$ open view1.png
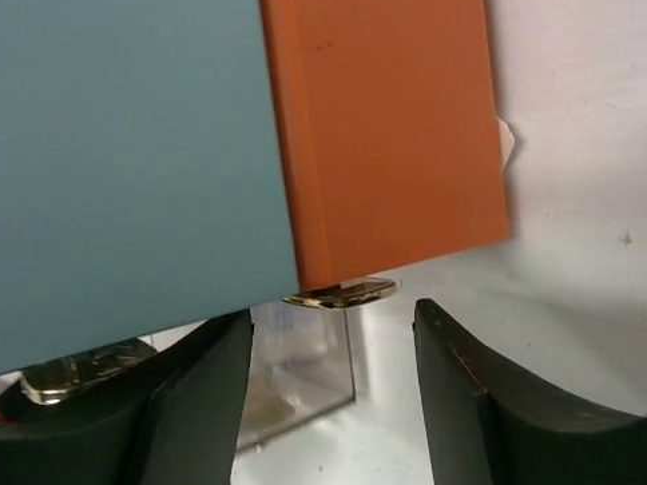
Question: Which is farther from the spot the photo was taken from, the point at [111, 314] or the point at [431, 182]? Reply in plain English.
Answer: the point at [431, 182]

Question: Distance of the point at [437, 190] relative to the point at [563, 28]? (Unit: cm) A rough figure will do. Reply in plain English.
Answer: About 5 cm.

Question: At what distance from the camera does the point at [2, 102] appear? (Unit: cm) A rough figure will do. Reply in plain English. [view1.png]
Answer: About 8 cm.

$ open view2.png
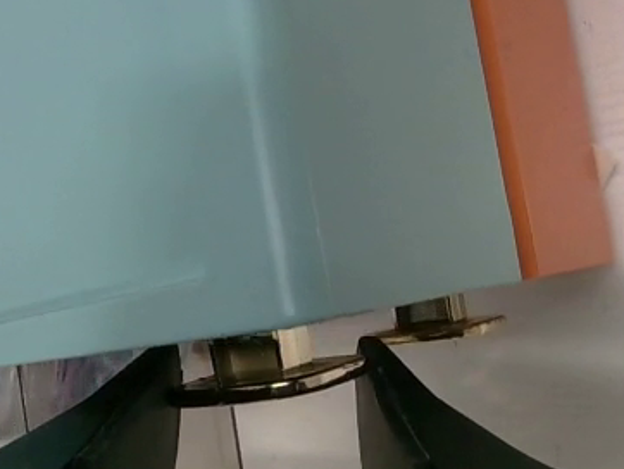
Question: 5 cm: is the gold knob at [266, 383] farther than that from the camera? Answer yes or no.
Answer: Yes

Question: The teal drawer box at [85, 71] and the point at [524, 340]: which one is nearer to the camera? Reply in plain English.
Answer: The teal drawer box at [85, 71] sits closer.

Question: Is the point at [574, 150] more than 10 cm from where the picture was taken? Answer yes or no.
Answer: Yes

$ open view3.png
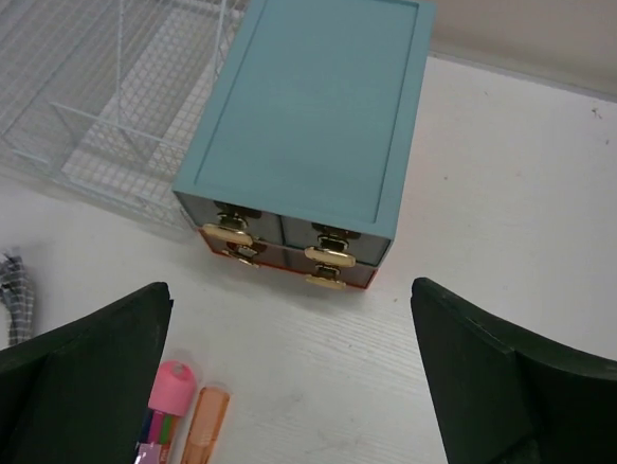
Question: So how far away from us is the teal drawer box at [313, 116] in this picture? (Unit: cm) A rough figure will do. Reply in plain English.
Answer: Estimated at 33 cm.

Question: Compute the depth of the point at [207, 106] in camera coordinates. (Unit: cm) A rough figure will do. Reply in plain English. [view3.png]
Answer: 33 cm or so.

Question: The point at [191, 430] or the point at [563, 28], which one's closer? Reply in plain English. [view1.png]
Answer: The point at [191, 430].

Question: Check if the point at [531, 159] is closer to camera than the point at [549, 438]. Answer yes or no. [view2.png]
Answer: Yes

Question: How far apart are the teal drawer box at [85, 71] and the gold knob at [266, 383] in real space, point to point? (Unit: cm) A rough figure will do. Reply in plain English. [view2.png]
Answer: Best guess: 6 cm.

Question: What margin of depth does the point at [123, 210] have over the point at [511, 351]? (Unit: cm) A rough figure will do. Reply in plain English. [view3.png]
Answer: 38 cm, approximately.

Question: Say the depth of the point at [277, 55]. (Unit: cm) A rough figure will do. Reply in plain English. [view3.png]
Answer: Somewhere near 35 cm.

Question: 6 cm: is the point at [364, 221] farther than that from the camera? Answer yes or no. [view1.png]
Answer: Yes

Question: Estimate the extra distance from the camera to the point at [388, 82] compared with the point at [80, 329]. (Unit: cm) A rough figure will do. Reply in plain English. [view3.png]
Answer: That's about 24 cm.

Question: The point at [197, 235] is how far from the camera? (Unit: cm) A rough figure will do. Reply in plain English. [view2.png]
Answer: Looks like 9 cm.

